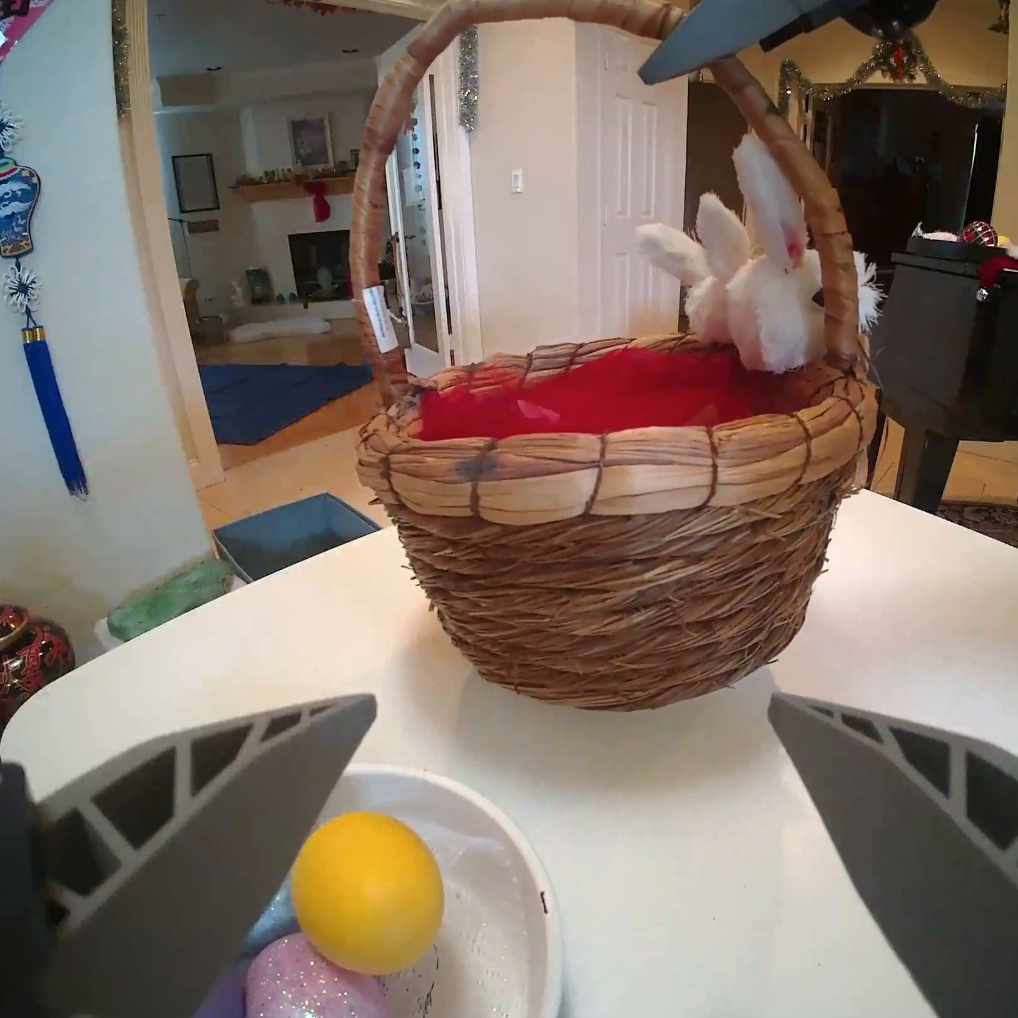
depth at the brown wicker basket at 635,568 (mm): 215
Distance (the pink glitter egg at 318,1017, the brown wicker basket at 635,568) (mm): 163
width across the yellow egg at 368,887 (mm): 40
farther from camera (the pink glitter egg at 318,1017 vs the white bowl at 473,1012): white bowl
